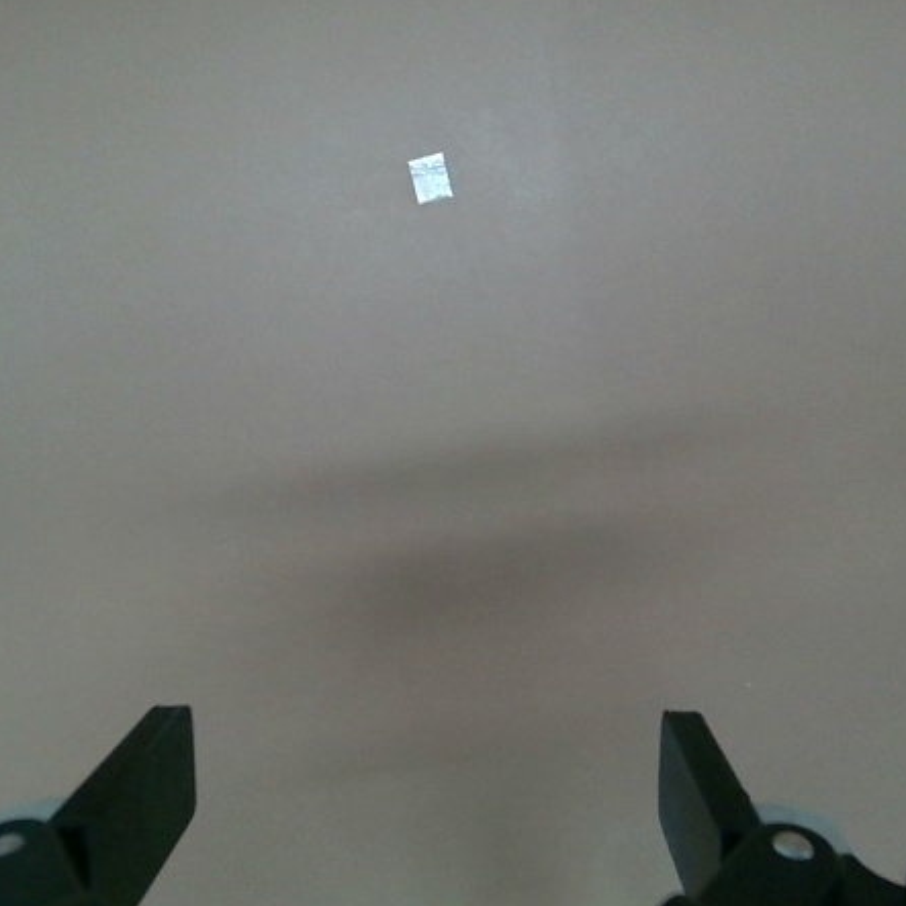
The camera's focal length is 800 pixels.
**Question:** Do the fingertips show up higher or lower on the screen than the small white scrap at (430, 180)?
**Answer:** lower

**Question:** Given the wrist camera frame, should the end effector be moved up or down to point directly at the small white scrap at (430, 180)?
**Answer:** up

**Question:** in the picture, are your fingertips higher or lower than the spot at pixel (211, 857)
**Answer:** higher

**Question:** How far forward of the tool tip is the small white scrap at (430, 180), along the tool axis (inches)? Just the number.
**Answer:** 15.3

